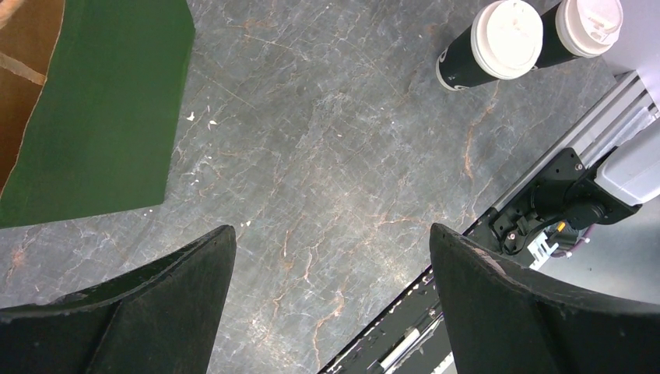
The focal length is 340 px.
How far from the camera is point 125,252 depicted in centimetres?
37.9

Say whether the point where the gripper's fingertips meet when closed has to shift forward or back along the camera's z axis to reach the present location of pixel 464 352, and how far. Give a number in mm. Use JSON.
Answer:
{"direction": "back", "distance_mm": 41}

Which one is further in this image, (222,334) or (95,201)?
(222,334)

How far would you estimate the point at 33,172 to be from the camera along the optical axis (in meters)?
0.14

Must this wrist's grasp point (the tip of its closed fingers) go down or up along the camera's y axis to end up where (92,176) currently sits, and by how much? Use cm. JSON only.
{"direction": "up", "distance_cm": 2.5}

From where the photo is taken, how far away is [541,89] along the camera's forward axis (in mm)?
538

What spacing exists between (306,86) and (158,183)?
0.21m

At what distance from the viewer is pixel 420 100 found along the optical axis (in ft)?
1.57

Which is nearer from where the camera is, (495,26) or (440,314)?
(495,26)

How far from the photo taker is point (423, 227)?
478 mm

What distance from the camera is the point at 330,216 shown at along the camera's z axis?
0.44 m

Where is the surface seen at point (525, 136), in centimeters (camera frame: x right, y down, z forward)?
(30.1, -8.1, 52.8)

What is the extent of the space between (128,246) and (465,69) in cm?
45.5

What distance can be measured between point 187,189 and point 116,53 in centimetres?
22.3

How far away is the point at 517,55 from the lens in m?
0.38

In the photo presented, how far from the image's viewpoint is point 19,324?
0.05m

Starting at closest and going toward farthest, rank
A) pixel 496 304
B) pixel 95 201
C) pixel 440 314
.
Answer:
pixel 496 304 < pixel 95 201 < pixel 440 314

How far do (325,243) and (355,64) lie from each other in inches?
9.56

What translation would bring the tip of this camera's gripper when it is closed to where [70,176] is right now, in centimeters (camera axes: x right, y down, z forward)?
(-13.2, -2.4, 1.9)

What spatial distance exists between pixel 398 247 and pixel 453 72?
0.25 m

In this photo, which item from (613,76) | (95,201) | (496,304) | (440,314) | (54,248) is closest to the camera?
(496,304)

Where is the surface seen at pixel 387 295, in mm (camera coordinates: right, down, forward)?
(73, 148, 464)

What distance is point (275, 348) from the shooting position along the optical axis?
42.2cm

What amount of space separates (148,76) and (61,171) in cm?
12.9

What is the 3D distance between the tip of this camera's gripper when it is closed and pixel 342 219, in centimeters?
29.9

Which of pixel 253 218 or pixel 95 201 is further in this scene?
pixel 253 218

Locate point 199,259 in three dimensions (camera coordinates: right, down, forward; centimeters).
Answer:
(-4.4, 2.3, 10.8)
